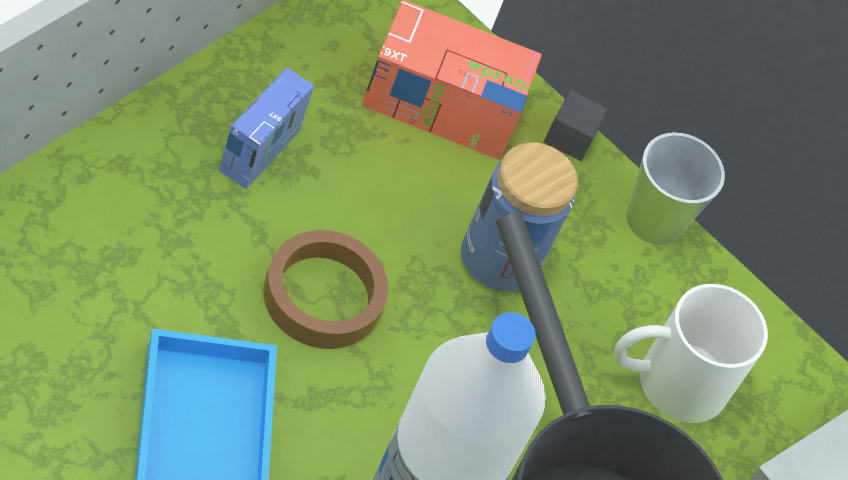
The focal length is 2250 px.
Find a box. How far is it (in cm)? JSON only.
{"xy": [266, 128], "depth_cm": 184.3}
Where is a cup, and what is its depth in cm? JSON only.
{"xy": [673, 186], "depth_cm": 196.5}
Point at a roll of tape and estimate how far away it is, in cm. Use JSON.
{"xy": [311, 325], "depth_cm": 180.0}
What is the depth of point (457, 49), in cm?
193.0
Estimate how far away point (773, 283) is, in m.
2.45
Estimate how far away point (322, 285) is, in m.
1.85
